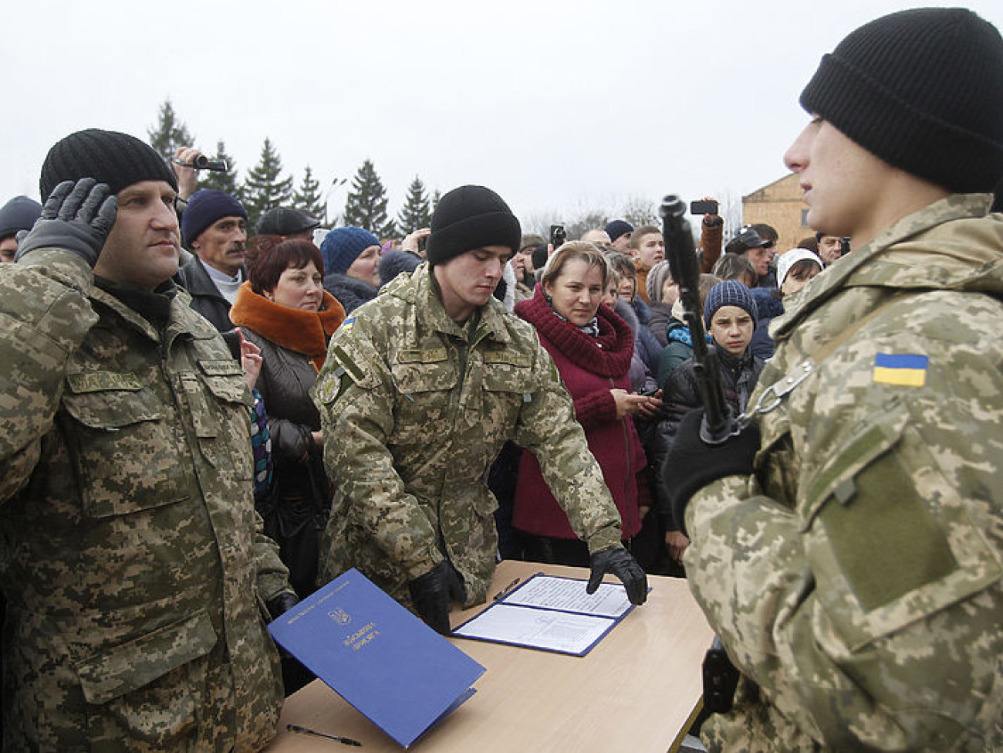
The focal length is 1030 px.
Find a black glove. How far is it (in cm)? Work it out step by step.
Location: (703, 462)
Edge pixels: (667, 491), (754, 424)
Apparent size = √((754 − 667)² + (491 − 424)²) = 110 px
Real size ≈ 14.2 cm
Depth = focal length × real size / apparent size = 1030 × 14.2 / 110 = 133.0 cm
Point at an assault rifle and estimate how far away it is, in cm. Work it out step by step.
Location: (712, 422)
Edge pixels: (676, 198), (724, 712)
Apparent size = √((724 − 676)² + (712 − 198)²) = 516 px
Real size ≈ 67.7 cm
Depth = focal length × real size / apparent size = 1030 × 67.7 / 516 = 135.1 cm
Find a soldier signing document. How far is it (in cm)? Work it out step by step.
Location: (450, 424)
Edge pixels: (444, 198), (447, 632)
Apparent size = √((447 − 444)² + (632 − 198)²) = 434 px
Real size ≈ 91.9 cm
Depth = focal length × real size / apparent size = 1030 × 91.9 / 434 = 218.1 cm
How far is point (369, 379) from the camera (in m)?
2.096
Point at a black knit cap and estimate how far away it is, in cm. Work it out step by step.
Location: (103, 161)
Edge pixels: (44, 161), (167, 163)
Apparent size = √((167 − 44)² + (163 − 161)²) = 123 px
Real size ≈ 19.9 cm
Depth = focal length × real size / apparent size = 1030 × 19.9 / 123 = 166.6 cm
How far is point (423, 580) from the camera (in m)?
2.017
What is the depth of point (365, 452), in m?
2.054
